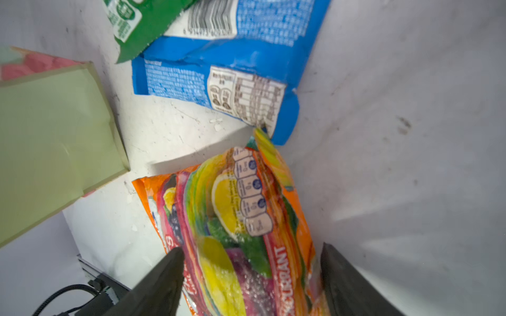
(1) Side offset from my fingertips to the green packet?
Solution: That's 0.063 m to the left.
(2) Up or down in the image to point at the green packet?
Solution: The gripper should go up.
(3) the depth at the green packet?
Solution: About 0.105 m.
